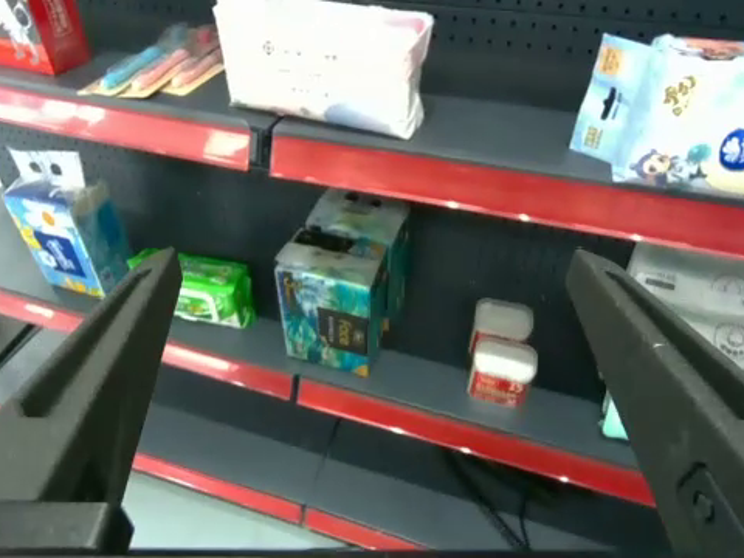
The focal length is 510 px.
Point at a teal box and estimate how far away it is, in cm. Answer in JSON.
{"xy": [327, 272], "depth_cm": 64.3}
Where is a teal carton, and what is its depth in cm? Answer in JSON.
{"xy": [62, 210], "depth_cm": 72.7}
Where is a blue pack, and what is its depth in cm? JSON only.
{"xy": [706, 121], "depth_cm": 38.0}
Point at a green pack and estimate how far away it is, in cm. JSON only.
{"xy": [213, 299], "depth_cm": 75.7}
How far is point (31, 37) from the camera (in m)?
0.569
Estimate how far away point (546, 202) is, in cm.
44.5
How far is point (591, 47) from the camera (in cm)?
61.1
